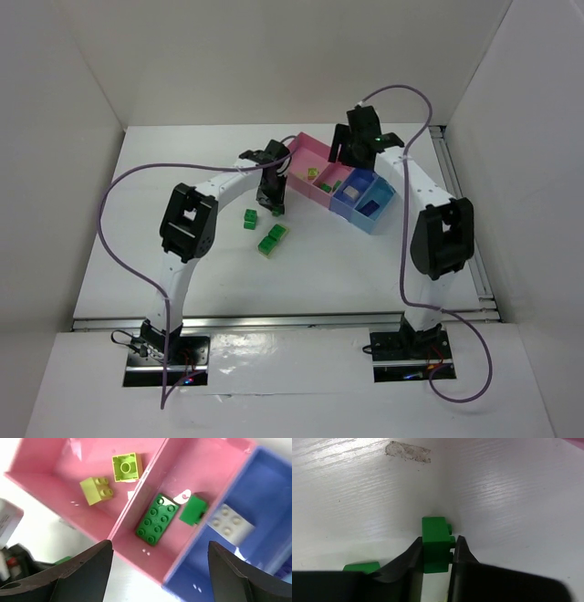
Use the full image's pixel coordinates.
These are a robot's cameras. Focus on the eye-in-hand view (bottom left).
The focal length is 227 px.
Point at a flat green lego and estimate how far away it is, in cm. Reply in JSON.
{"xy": [157, 519], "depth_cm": 29.1}
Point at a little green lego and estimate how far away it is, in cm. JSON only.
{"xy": [194, 508], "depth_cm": 25.7}
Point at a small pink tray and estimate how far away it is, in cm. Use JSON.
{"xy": [209, 455], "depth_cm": 27.5}
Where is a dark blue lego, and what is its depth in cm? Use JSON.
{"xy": [290, 565], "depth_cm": 26.2}
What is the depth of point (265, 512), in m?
0.27
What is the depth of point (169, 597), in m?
0.32
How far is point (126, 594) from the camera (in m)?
0.33
